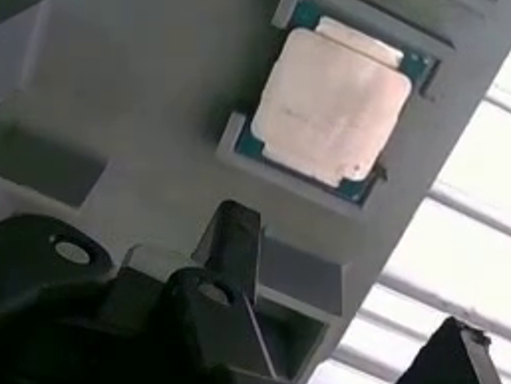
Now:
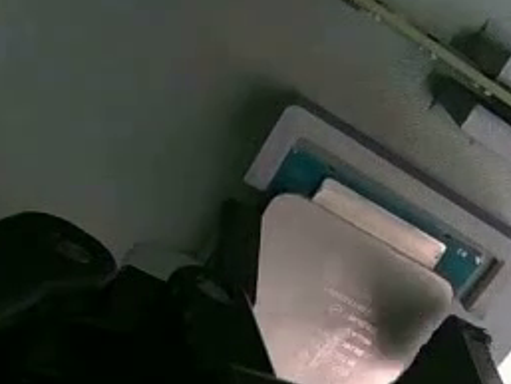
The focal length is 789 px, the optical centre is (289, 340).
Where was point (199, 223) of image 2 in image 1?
[247, 63]
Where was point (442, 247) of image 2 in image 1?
[401, 54]
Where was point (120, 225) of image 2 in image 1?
[197, 70]
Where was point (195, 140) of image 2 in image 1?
[239, 6]
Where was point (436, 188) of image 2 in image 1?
[396, 19]
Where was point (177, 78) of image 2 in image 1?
out of view
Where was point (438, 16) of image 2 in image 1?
out of view
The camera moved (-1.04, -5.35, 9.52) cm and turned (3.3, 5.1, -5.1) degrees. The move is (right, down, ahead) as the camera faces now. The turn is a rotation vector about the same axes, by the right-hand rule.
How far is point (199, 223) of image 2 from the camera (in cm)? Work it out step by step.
Same point in image 1: (247, 63)
Lens distortion: small
Without the rotation = (247, 63) rotated by (-3.3, -5.1, 5.1) degrees = (200, 106)
Parallax in y = 106 - 223 = -117 px
Pixels from centre = 106 - 340 = -234 px
Depth = (focal length * move down - pixels from centre * move ahead) / parallax = (789 * (-5.35) - (-234) * 9.52) / (-117) = (-4221.15 - (-2227.68)) / (-117) = -1993.47 / (-117) = 17.0 cm
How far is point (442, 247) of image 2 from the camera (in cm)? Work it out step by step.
Same point in image 1: (401, 54)
Lens distortion: small
Without the rotation = (401, 54) rotated by (-3.3, -5.1, 5.1) degrees = (351, 115)
Parallax in y = 115 - 247 = -132 px
Pixels from centre = 115 - 340 = -225 px
Depth = (focal length * move down - pixels from centre * move ahead) / parallax = (789 * (-5.35) - (-225) * 9.52) / (-132) = (-4221.15 - (-2142)) / (-132) = -2079.15 / (-132) = 15.8 cm
